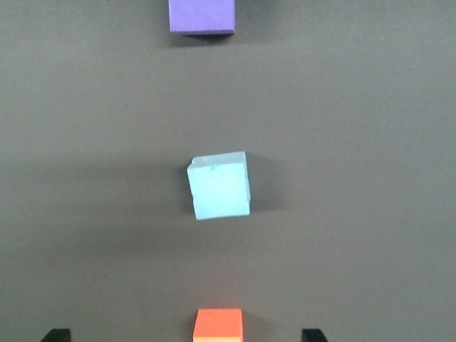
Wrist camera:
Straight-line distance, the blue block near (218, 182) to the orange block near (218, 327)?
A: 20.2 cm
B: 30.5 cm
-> A
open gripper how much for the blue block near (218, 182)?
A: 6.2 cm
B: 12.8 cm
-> A
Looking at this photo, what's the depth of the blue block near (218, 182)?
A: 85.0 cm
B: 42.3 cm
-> B
